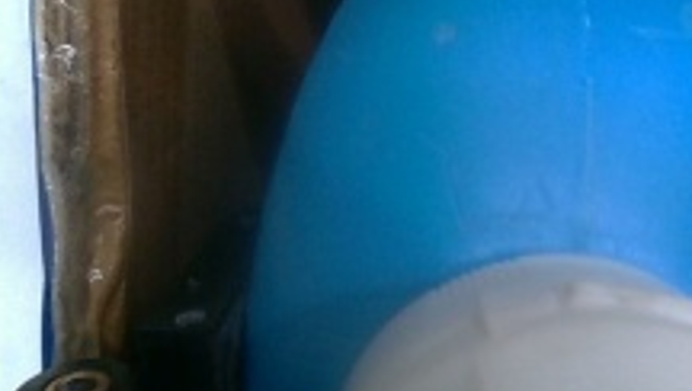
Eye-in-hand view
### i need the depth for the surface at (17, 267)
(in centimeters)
About 25.2 cm

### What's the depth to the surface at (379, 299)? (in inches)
About 2.7 in

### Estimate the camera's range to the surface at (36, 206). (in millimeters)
About 248 mm

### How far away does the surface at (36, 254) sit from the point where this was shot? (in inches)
About 9.9 in

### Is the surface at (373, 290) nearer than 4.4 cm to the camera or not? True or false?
False

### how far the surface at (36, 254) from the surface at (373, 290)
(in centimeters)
About 21.1 cm

